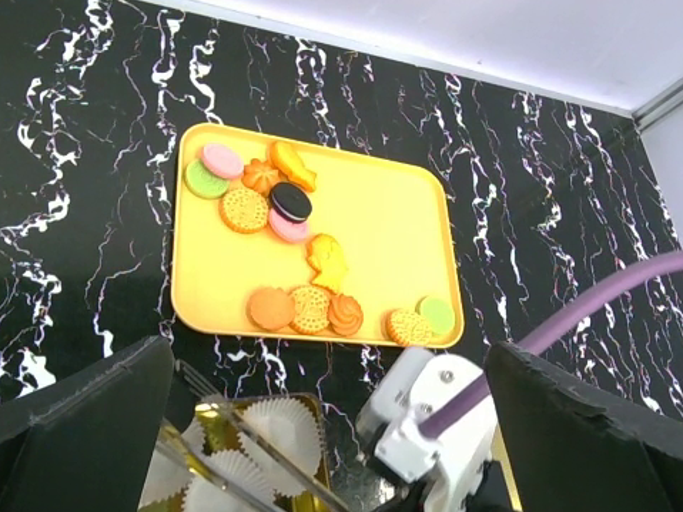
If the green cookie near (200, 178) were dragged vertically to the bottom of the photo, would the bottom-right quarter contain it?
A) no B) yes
A
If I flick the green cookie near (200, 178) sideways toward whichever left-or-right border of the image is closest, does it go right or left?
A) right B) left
B
